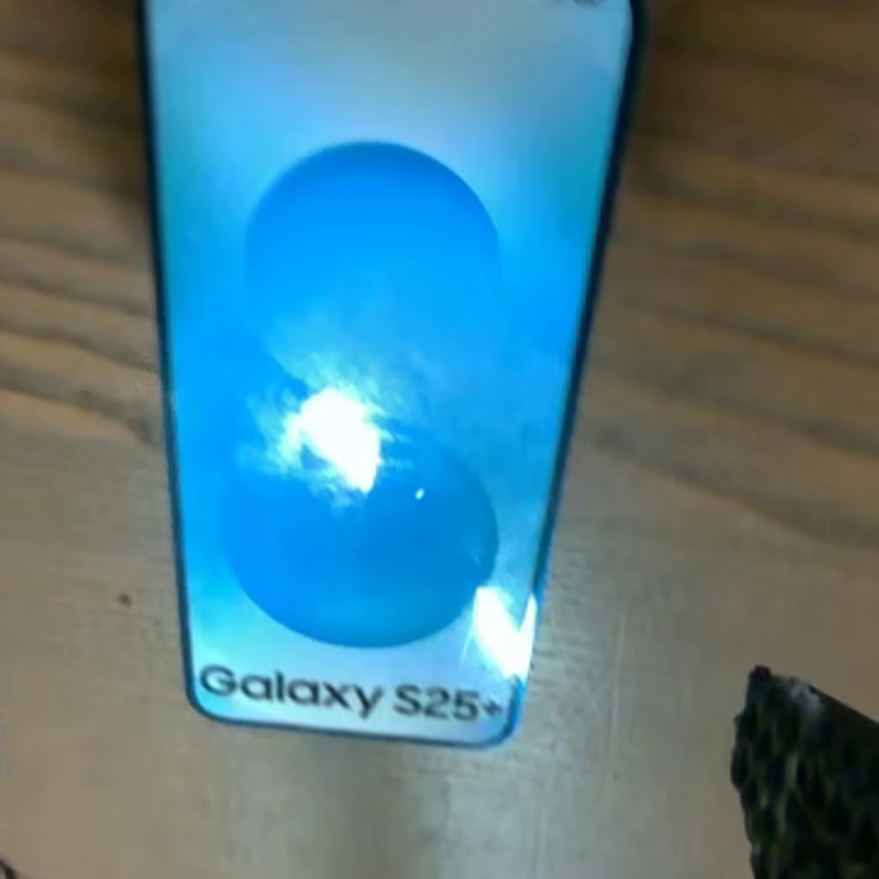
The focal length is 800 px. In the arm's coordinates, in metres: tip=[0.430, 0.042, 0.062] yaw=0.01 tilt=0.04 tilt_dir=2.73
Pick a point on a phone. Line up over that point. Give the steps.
Phone: pixel (387, 133)
Going straight down, the gripper lands at: (375, 481)
Gap right in the picture ≈ 0.002 m
Gap up in the picture ≈ 0.062 m
Picture right, in the arm's axes = (cos(yaw), sin(yaw)) = (cos(0.01), sin(0.01)) = (1.000, 0.010)
Picture up, in the arm's axes = (-sin(yaw), cos(yaw)) = (-0.010, 1.000)
Move = gap right * picture right + gap up * picture up = 0.002 * (1.000, 0.010) + 0.062 * (-0.010, 1.000) = (0.001, 0.062) m
Goal = tip + move = (0.430, 0.042) + (0.001, 0.062) = (0.431, 0.104) m
Length of the move = sqrt(0.001^2 + 0.062^2) = 0.062 m
Lined up already (within 0.02 m)? 0.062 >= 0.02, so no
